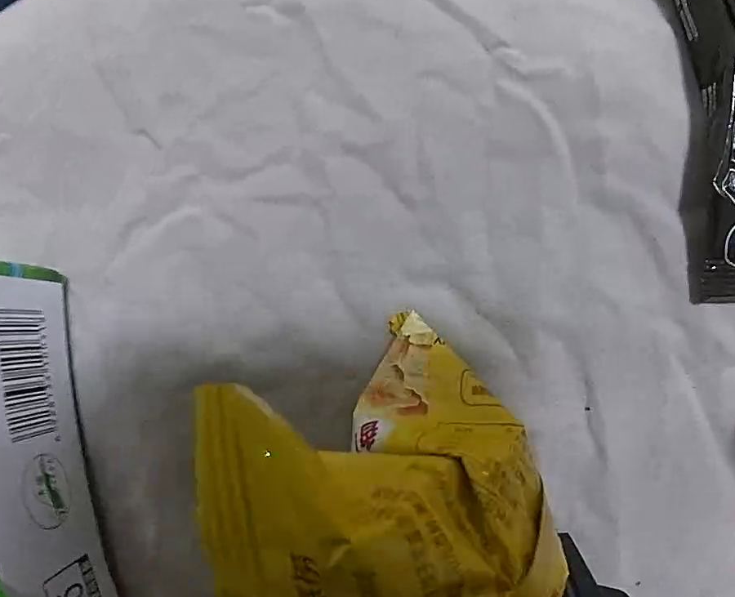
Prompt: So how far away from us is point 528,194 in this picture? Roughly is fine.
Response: about 3 inches

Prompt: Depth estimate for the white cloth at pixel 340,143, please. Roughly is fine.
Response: about 4 inches

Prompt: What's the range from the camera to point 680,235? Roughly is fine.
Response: about 3 inches

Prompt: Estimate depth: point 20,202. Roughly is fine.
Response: about 4 inches

